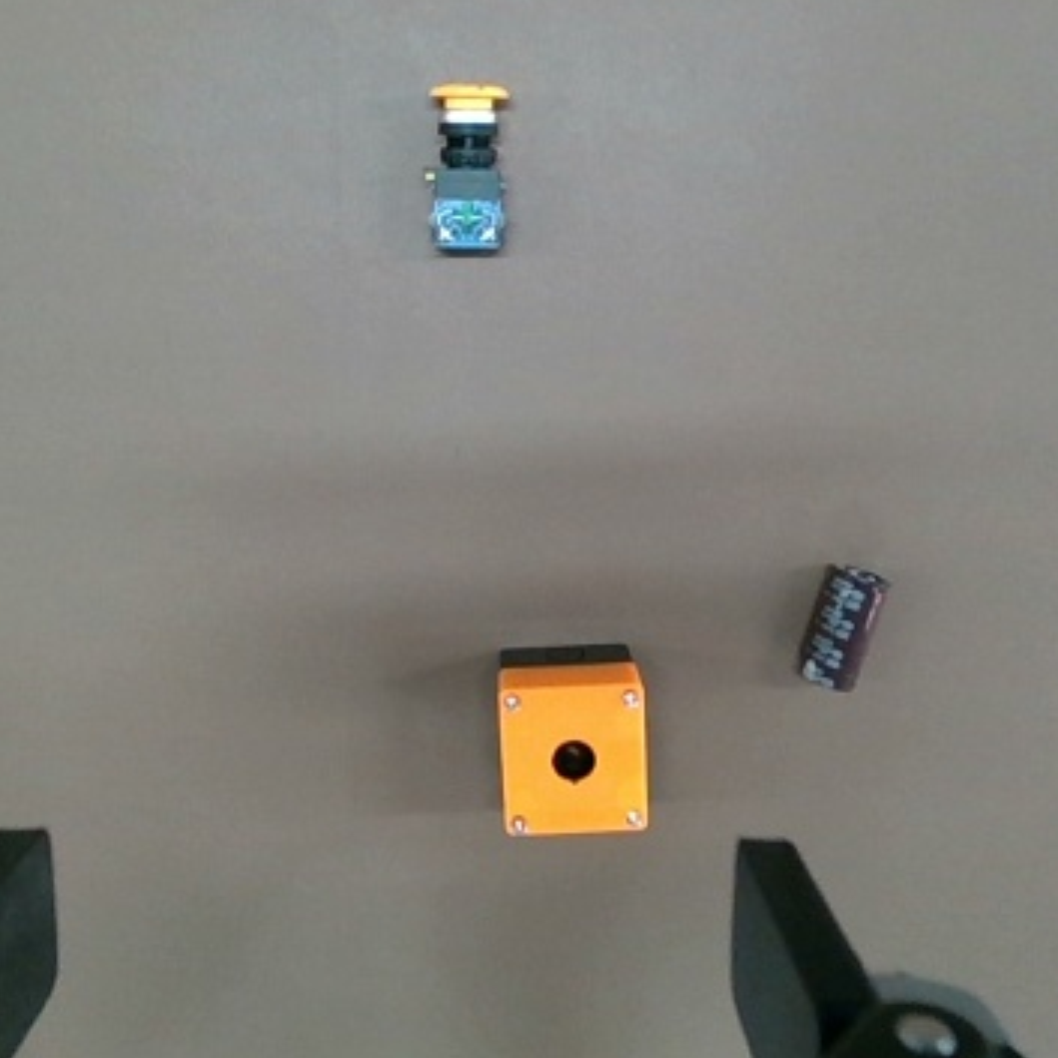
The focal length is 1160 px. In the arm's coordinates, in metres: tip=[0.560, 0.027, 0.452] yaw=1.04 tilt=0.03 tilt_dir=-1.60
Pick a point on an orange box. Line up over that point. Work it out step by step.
Orange box: pixel (573, 738)
Going straight down, the gripper lands at: (476, 444)
Error right in the picture ~ 0.049 m
Error up in the picture ~ -0.141 m
Picture right, in the arm's axes = (cos(yaw), sin(yaw)) = (cos(1.04), sin(1.04)) = (0.506, 0.862)
Picture up, in the arm's axes = (-sin(yaw), cos(yaw)) = (-0.862, 0.506)
Move = error right * picture right + error up * picture up = 0.049 * (0.506, 0.862) + (-0.141) * (-0.862, 0.506) = (0.146, -0.029) m
Goal = tip + move = (0.560, 0.027) + (0.146, -0.029) = (0.706, -0.002) m
Length of the move = sqrt(0.146**2 + (-0.029)**2) = 0.149 m
Lined up to begin with (within 0.02 m)? 0.149 >= 0.02, so no
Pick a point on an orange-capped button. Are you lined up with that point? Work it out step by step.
Orange-capped button: pixel (472, 175)
Going straight down, the gripper lands at: (476, 444)
Error right in the picture ~ 0.000 m
Error up in the picture ~ 0.138 m
Picture right, in the arm's axes = (cos(yaw), sin(yaw)) = (cos(1.04), sin(1.04)) = (0.506, 0.862)
Picture up, in the arm's axes = (-sin(yaw), cos(yaw)) = (-0.862, 0.506)
Move = error right * picture right + error up * picture up = 0.000 * (0.506, 0.862) + 0.138 * (-0.862, 0.506) = (-0.119, 0.070) m
Goal = tip + move = (0.560, 0.027) + (-0.119, 0.070) = (0.441, 0.097) m
Length of the move = sqrt((-0.119)**2 + 0.070**2) = 0.138 m
Lined up (within 0.02 m)? 0.138 >= 0.02, so no
